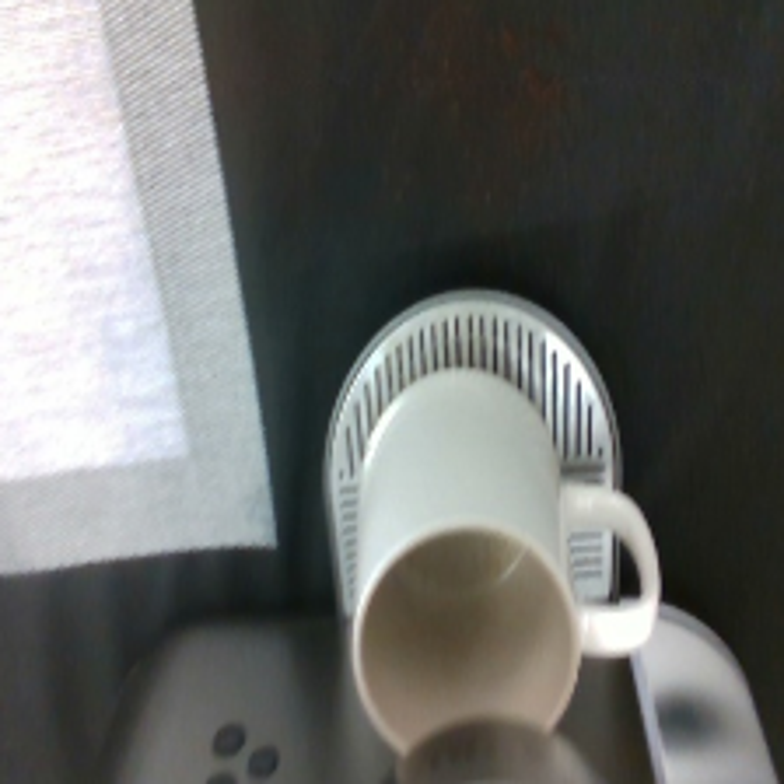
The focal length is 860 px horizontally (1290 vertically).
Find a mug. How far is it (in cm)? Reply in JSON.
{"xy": [467, 607], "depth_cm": 43.9}
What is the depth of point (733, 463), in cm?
45.0
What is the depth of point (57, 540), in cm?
48.8
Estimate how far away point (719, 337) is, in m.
0.428
